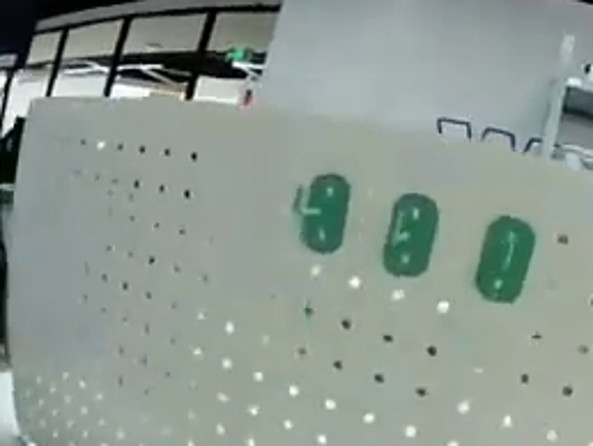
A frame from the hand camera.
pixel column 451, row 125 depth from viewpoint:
2.59 m.
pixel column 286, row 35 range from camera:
2.96 m.
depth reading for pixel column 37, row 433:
0.44 m.
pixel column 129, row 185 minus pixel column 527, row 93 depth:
-2.09 m.
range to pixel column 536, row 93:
2.42 m.
